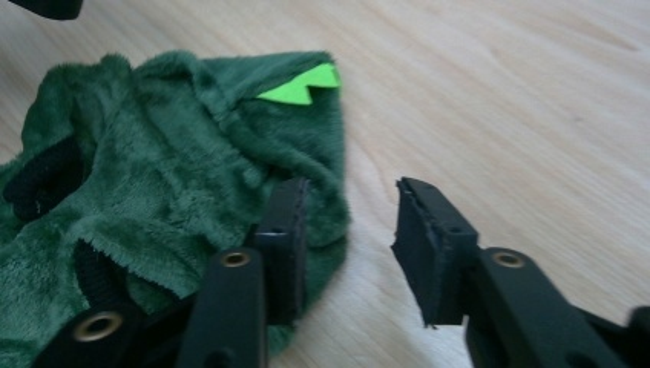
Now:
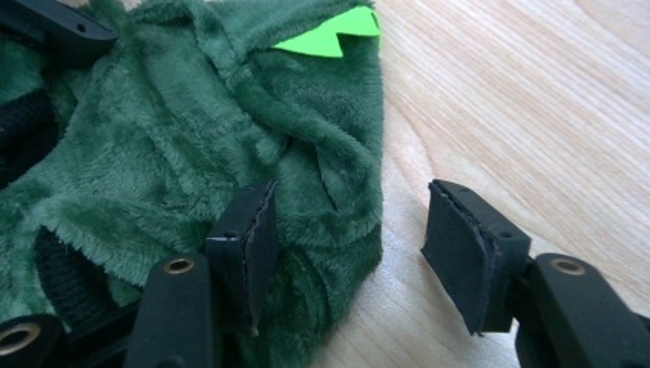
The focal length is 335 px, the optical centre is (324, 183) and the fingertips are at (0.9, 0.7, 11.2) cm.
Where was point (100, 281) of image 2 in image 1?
[120, 282]
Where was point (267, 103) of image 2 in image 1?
[253, 140]
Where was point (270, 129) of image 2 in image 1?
[255, 160]
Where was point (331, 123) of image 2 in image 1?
[304, 153]
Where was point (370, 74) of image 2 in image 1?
[333, 116]
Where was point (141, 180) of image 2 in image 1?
[152, 203]
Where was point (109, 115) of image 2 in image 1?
[125, 155]
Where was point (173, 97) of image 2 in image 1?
[176, 137]
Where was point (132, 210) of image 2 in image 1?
[146, 227]
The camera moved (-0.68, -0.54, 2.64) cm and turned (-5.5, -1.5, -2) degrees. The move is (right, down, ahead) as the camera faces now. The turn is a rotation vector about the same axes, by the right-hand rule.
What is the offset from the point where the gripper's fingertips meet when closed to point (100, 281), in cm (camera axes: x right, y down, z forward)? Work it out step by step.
In image 1: (120, 282)
Lens distortion: small
Corrected for the turn = (120, 282) rotated by (5.5, 1.5, 2) degrees = (133, 240)
Shift in y = 240 - 281 = -41 px
Pixels from centre = 240 - 183 = 57 px
Depth = (focal length * move down - pixels from centre * move ahead) / shift = (335 * (-0.54) - 57 * 2.64) / (-41) = (-180.9 - 150.48) / (-41) = -331.38 / (-41) = 8.1 cm
Right of the camera = (x - centre x) * depth / focal length = (100 - 324) * 8.1 / 335 = -5.4 cm
Down from the camera = (y - centre y) * depth / focal length = (281 - 183) * 8.1 / 335 = 2.4 cm
Offset = (right, down, depth) - fingertips = (-5.4, 2.4, 8.1) - (0.9, 0.7, 11.2) = (-6.3, 1.7, -3.1) cm
Between the fingers? no
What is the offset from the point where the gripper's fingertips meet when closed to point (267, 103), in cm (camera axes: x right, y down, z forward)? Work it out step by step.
In image 1: (253, 140)
Lens distortion: small
Corrected for the turn = (253, 140) rotated by (5.5, 1.5, 2) degrees = (263, 105)
Shift in x = 263 - 267 = -4 px, too small to triangulate
Estimated depth: about 10.2 cm
Right of the camera = (x - centre x) * depth / focal length = (267 - 324) * 10.2 / 335 = -1.7 cm
Down from the camera = (y - centre y) * depth / focal length = (103 - 183) * 10.2 / 335 = -2.4 cm
Offset = (right, down, depth) - fingertips = (-1.7, -2.4, 10.2) - (0.9, 0.7, 11.2) = (-2.6, -3.1, -1.0) cm
Between the fingers? no
